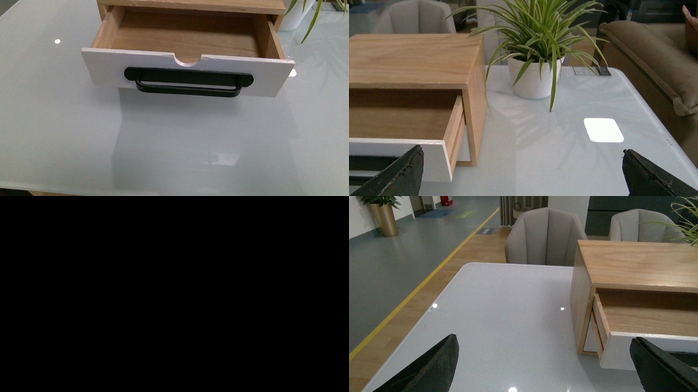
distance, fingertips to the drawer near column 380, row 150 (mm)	282
